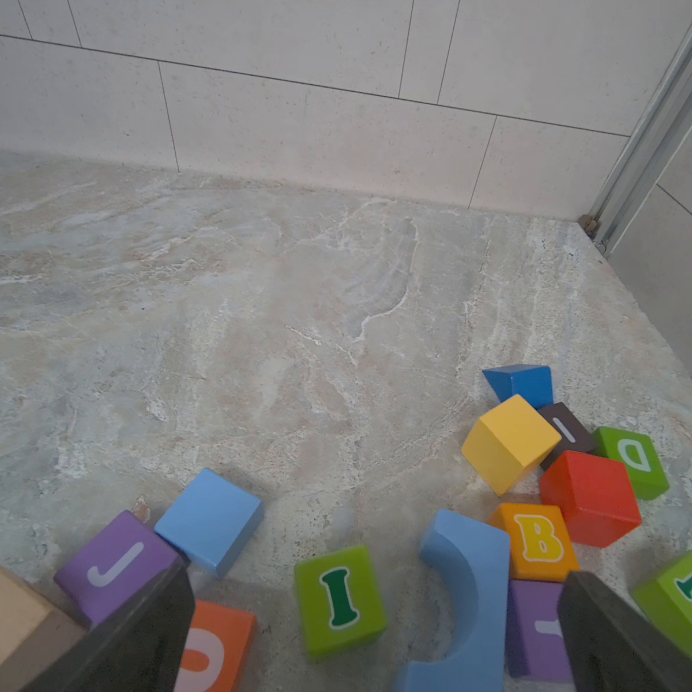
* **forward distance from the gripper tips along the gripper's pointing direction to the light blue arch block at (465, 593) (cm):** 3.4
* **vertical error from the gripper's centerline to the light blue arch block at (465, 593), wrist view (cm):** down by 5.0
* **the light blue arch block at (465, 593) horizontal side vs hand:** right
